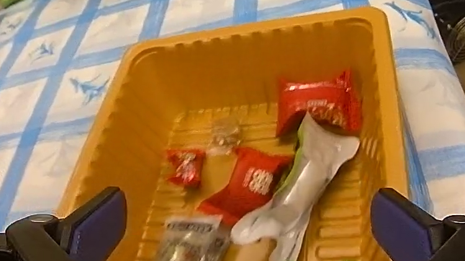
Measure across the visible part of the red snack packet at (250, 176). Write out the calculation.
Physical size: about 5.4 cm
Edges: (223, 218), (266, 153)
Size in pixels = sqrt((266 - 223)^2 + (218 - 153)^2) = 78 px
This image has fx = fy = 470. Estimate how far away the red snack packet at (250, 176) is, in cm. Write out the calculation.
Distance from the camera = focal length * physical size / size in pixels = 470 * 5.4 / 78 = 32.5 cm
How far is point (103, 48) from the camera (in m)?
0.545
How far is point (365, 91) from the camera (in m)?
0.337
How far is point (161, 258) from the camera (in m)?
0.283
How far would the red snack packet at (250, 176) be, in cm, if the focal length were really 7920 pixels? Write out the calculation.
Distance from the camera = focal length * physical size / size in pixels = 7920 * 5.4 / 78 = 548.3 cm
